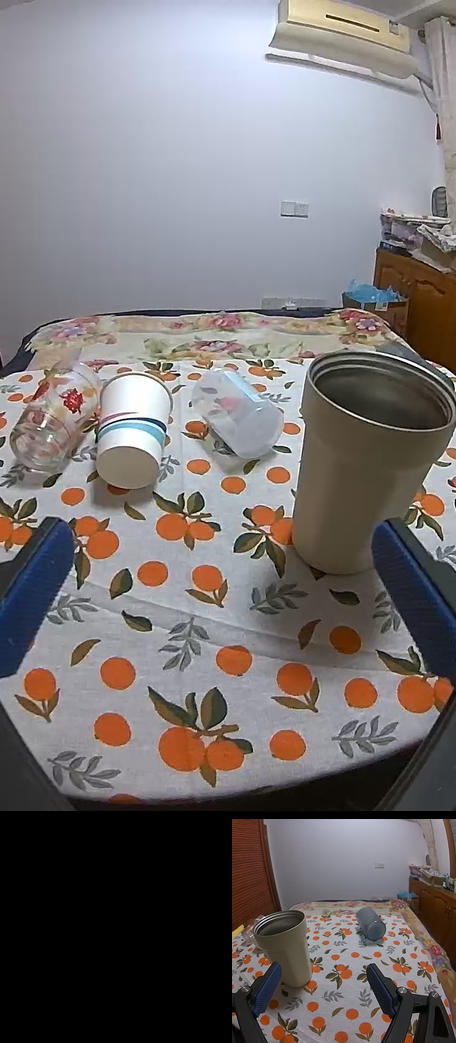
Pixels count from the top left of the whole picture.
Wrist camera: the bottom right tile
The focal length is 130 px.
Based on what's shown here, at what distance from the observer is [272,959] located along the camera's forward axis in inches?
6.66

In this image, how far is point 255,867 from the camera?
0.881 meters

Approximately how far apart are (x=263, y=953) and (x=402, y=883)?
2.387m

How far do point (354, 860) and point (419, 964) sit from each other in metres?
2.076

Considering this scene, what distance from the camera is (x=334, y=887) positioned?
2.164 meters

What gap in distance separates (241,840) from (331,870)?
5.160 feet

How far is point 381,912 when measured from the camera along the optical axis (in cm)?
119.5

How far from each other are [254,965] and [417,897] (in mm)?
2081

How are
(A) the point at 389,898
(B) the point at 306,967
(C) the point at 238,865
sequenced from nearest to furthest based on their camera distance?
(B) the point at 306,967, (C) the point at 238,865, (A) the point at 389,898

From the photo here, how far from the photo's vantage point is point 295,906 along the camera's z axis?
1.439 metres

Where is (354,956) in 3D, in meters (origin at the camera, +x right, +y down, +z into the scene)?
(0.027, 0.062, 0.300)

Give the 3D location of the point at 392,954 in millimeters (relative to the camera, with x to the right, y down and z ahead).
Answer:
(126, 60, 298)

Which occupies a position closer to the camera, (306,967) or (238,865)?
(306,967)

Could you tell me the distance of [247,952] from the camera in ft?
1.002

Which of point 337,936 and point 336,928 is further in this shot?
point 336,928

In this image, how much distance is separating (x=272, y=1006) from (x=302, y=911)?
1.197 meters

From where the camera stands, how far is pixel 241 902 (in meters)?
0.752

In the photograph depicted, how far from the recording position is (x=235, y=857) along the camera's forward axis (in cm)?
59.2

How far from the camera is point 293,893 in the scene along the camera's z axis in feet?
7.325

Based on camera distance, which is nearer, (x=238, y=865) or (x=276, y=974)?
(x=276, y=974)

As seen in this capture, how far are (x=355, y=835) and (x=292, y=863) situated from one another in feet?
4.053

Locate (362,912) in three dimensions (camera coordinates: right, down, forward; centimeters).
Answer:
(5.8, -5.7, 38.2)

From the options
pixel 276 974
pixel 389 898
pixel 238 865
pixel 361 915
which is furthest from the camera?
pixel 389 898
